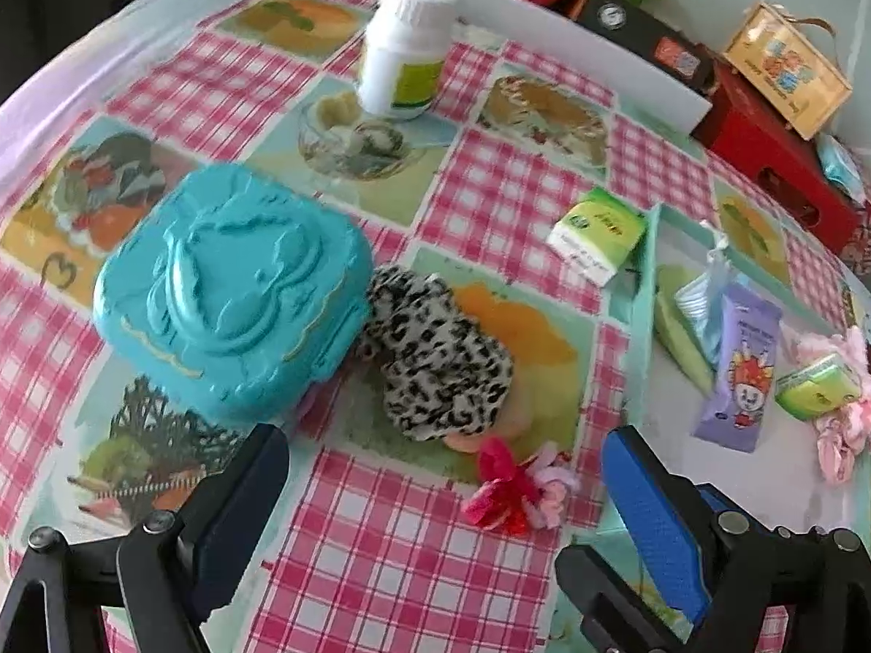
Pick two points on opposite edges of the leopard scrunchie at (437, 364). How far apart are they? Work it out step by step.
True span ≈ 4.8 cm
Edges: (383, 394), (467, 317)
Span in pixels = √((467 − 383)² + (394 − 317)²) = 114 px
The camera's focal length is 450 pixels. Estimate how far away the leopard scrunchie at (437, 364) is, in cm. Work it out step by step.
Depth = focal length × true span / span in pixels = 450 × 4.8 / 114 = 18.9 cm
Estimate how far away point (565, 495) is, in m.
0.18
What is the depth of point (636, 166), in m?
0.36
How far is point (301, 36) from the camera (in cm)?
32.0
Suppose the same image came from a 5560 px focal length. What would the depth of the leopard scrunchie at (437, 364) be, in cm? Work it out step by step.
Depth = focal length × true span / span in pixels = 5560 × 4.8 / 114 = 234.1 cm
